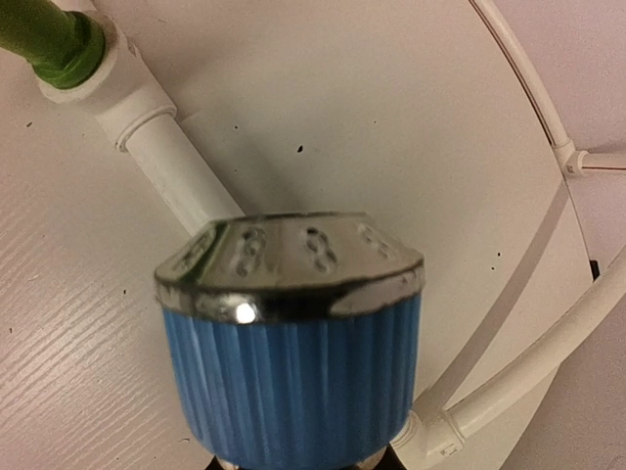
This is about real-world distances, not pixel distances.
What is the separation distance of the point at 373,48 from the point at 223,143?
5.10 inches

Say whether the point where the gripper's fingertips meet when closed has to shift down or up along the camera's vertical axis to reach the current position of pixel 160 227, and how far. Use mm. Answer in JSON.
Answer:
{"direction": "up", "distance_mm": 55}

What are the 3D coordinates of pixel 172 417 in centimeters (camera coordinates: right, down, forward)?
(-6.6, 9.1, 14.3)

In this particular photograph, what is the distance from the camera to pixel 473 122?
0.246m

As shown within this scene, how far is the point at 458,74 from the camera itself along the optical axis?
0.244 meters

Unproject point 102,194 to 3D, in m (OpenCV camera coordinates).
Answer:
(-0.095, -0.019, 0.137)

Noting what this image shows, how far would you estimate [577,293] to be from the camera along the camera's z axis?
32.3 centimetres

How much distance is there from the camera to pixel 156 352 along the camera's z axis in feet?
0.471

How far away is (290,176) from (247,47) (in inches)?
3.16

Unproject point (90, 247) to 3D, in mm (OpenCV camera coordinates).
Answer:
(-99, 5, 134)

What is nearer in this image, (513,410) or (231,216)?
(231,216)

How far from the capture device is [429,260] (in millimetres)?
214

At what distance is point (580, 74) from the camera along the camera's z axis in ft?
0.912

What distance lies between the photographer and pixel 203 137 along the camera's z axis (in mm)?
159

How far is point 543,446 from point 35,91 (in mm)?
530

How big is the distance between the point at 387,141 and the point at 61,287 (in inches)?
7.94

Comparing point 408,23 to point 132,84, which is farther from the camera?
point 408,23

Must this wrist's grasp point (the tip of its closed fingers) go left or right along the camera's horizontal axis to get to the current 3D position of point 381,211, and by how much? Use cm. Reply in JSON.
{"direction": "right", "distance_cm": 4.4}

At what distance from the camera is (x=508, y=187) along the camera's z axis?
0.854 ft

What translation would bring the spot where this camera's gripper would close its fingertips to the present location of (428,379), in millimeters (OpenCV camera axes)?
(84, 49, 116)

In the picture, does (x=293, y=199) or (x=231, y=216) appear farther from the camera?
(x=293, y=199)

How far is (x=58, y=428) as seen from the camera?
11.8 cm

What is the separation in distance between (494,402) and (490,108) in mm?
242

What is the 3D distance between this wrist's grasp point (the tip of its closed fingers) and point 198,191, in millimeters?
94

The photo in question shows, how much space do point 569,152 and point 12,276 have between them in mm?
534

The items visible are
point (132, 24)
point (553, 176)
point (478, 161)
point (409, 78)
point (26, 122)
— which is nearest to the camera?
point (26, 122)

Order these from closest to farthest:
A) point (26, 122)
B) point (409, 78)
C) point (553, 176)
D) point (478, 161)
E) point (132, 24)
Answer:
point (26, 122), point (132, 24), point (409, 78), point (478, 161), point (553, 176)
